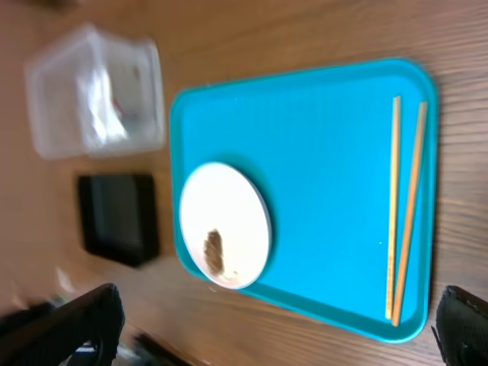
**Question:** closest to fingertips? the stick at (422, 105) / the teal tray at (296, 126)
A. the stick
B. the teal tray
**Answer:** A

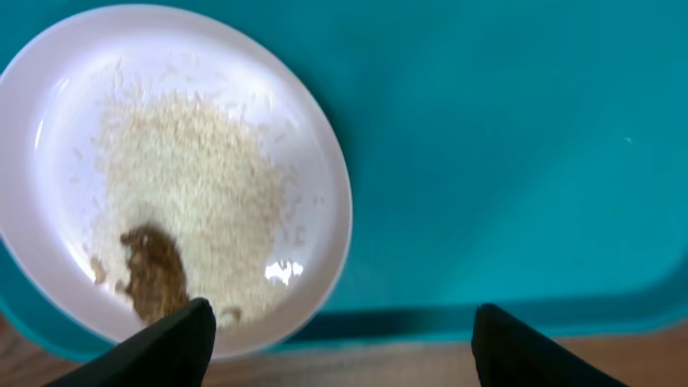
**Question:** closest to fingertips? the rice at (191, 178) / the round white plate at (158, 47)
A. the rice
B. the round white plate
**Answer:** A

